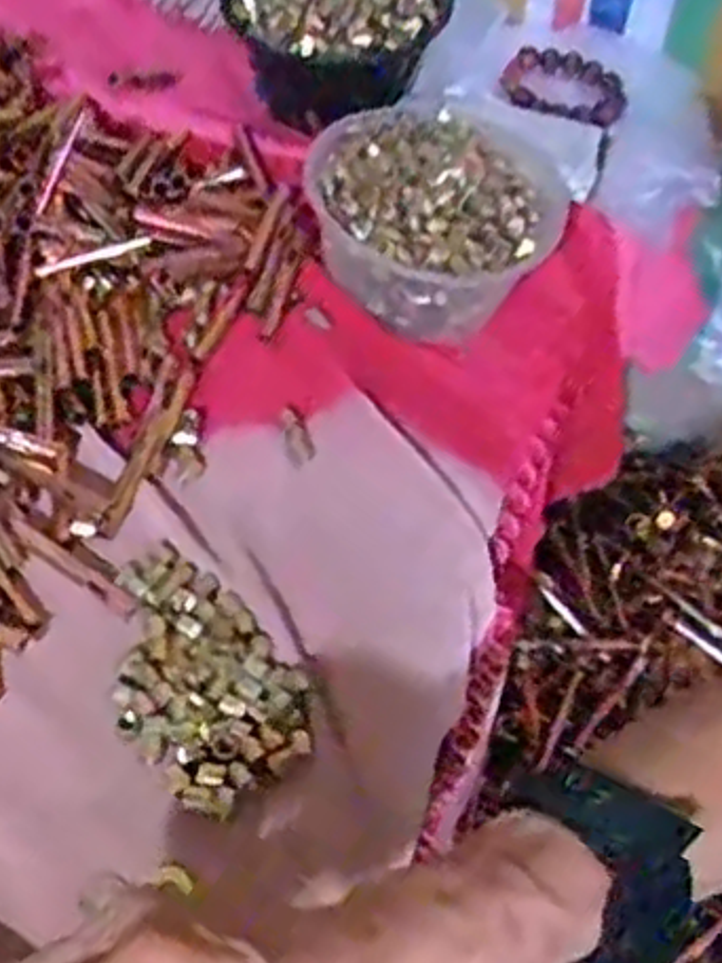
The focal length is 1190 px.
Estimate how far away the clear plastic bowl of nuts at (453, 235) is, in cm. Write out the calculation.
Edge pixels: (322, 131), (504, 301)
Real size ≈ 16.1 cm
Size in the image = √((504 − 322)² + (301 − 131)²) = 249 px
Distance = focal length × real size / size in the image = 1190 × 16.1 / 249 = 76.9 cm
